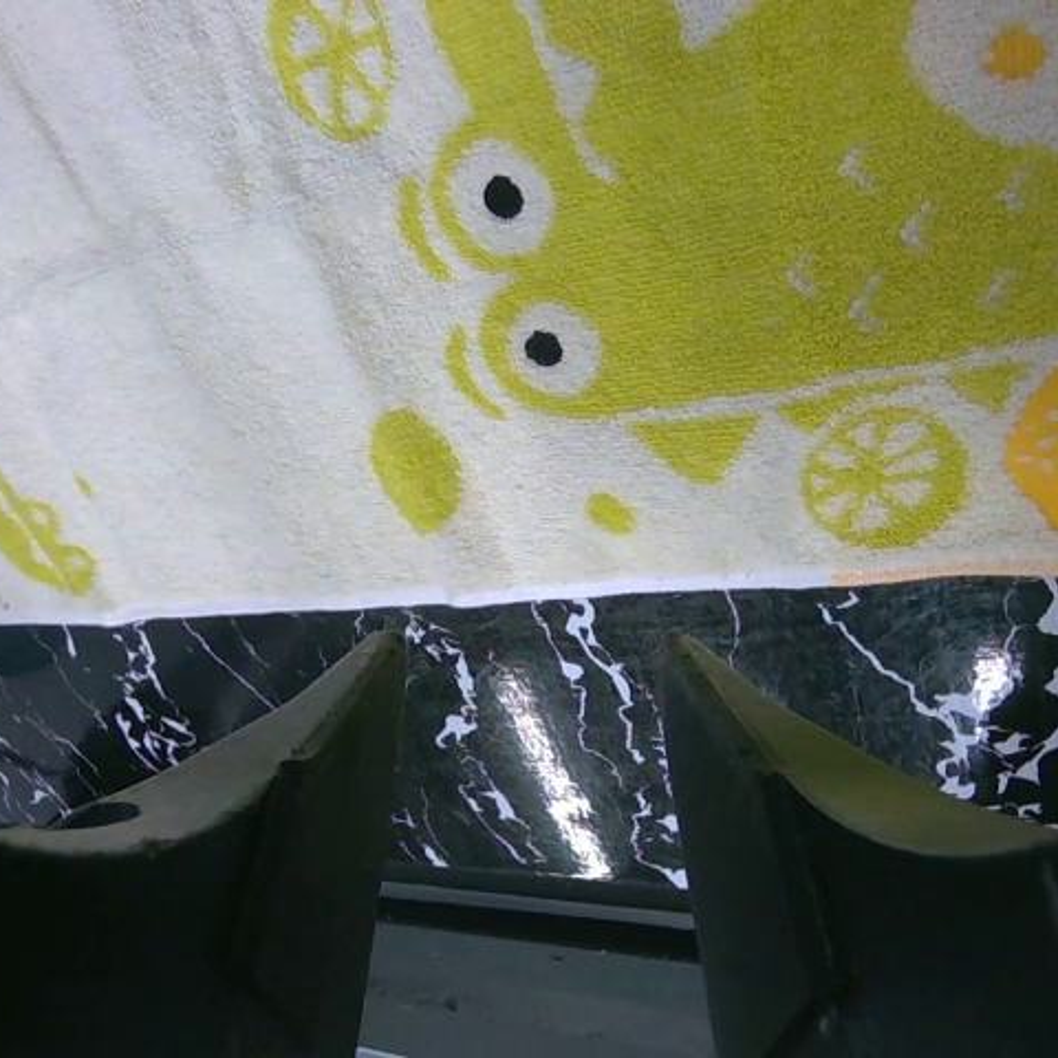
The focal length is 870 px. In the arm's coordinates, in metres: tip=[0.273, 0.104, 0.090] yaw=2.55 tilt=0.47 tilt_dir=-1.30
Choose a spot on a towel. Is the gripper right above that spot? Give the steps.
Towel: pixel (245, 307)
Spot straight below the gripper: (647, 457)
Error right in the image ≈ -0.113 m
Error up in the image ≈ 0.025 m
Image right, in the arm's axes = (cos(yaw), sin(yaw)) = (cos(2.55), sin(2.55)) = (-0.830, 0.558)
Image up, in the arm's axes = (-sin(yaw), cos(yaw)) = (-0.558, -0.830)
Move = error right × image right + error up × image up = -0.113 × (-0.830, 0.558) + 0.025 × (-0.558, -0.830) = (0.080, -0.084) m
Goal = tip + move = (0.273, 0.104) + (0.080, -0.084) = (0.353, 0.020) m
Length of the move = √(0.080² + (-0.084)²) = 0.116 m
Lined up (within 0.02 m)? 0.116 ≥ 0.02, so no
